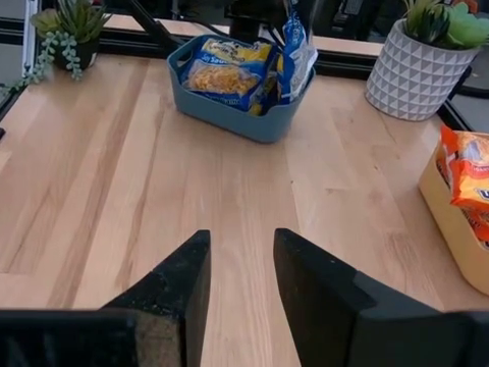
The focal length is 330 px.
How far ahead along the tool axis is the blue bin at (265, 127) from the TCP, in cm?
About 35.8 cm.
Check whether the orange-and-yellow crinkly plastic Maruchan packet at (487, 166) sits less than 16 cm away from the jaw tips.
No.
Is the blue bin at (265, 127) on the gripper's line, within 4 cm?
No.
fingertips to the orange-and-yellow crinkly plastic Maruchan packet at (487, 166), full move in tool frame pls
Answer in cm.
Right by 28.4 cm / down by 4.7 cm / forward by 23.7 cm.
